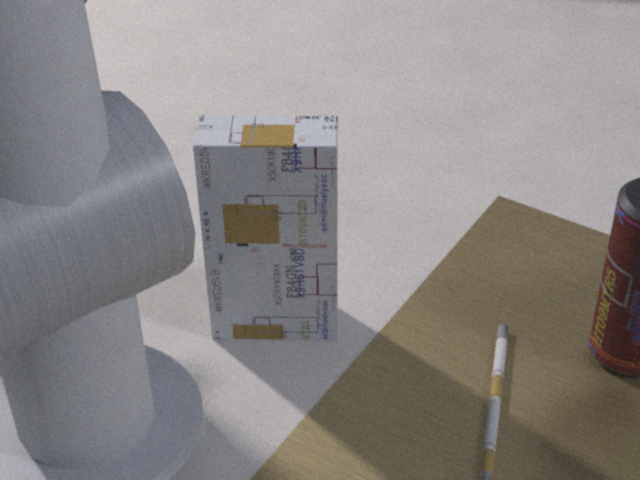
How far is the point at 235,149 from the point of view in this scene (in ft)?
2.218

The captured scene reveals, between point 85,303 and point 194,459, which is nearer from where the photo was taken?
point 85,303

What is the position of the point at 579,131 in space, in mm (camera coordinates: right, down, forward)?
(229, -96, 977)

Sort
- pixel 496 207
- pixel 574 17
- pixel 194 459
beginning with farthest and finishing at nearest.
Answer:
pixel 574 17
pixel 496 207
pixel 194 459

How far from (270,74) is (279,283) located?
365 mm

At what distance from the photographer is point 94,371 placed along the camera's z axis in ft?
1.981

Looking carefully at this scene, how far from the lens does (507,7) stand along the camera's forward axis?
115.7 centimetres

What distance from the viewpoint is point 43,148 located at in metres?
0.514

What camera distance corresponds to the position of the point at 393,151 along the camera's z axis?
37.64 inches

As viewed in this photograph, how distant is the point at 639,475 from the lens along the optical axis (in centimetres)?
68.2

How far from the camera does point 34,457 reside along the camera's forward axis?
0.653 meters

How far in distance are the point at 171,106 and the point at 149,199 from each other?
473 mm

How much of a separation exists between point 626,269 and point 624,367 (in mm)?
81

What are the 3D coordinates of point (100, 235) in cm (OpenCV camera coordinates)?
(-10.8, -0.2, 54.4)

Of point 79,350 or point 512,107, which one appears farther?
point 512,107

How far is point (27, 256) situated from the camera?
1.722ft

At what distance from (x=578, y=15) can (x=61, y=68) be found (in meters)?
0.761

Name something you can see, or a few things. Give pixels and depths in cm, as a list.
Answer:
- pen (494, 403): 71.9 cm
